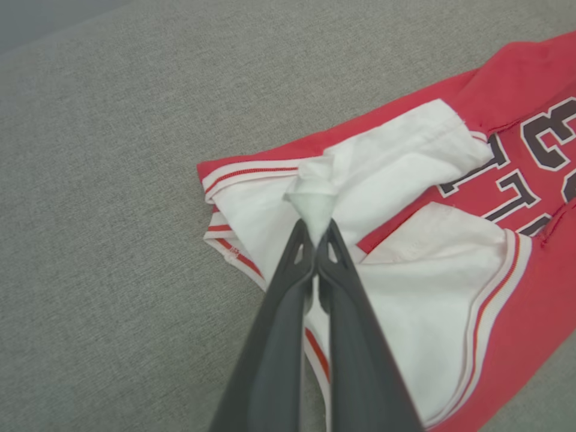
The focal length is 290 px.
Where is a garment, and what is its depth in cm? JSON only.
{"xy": [500, 227], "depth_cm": 17.9}
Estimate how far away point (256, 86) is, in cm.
21.8
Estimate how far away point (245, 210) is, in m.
0.168
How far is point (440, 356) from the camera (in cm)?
15.2
